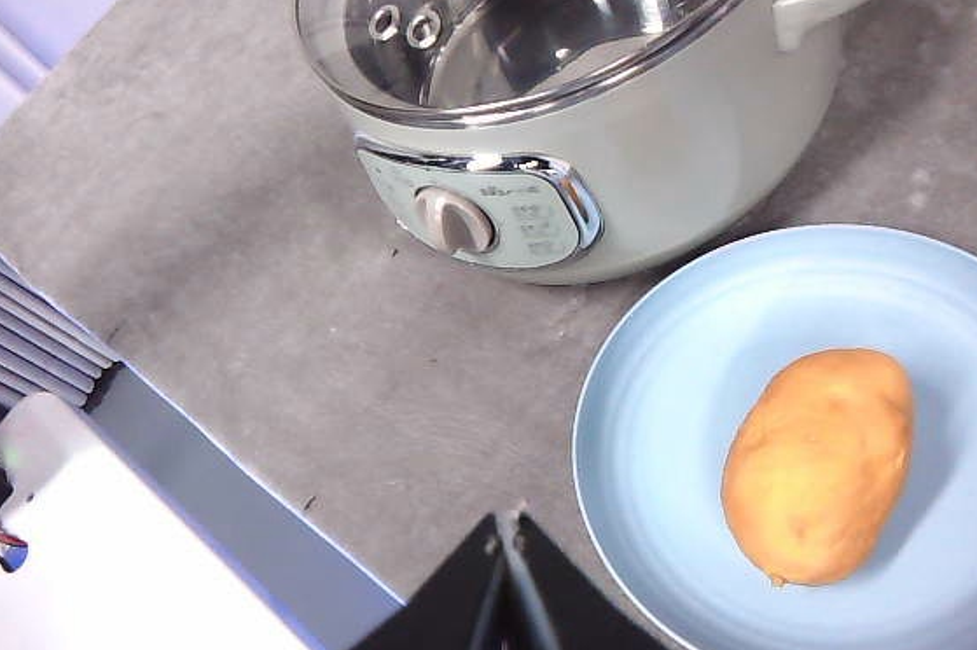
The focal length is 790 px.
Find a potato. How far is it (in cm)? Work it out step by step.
Position in the image: (817, 463)
Edges: (764, 572), (874, 351)
Size in the image = √((874 − 764)² + (572 − 351)²) = 247 px
Real size ≈ 9.2 cm
Distance from the camera = focal length × real size / size in the image = 790 × 9.2 / 247 = 29.4 cm
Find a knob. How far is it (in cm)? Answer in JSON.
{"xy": [455, 226], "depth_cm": 35.0}
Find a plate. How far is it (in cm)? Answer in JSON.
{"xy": [953, 589], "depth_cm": 29.5}
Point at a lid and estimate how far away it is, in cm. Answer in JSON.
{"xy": [436, 44], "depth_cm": 43.0}
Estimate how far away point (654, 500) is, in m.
0.35
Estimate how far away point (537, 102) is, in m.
0.30
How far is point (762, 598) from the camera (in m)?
0.32
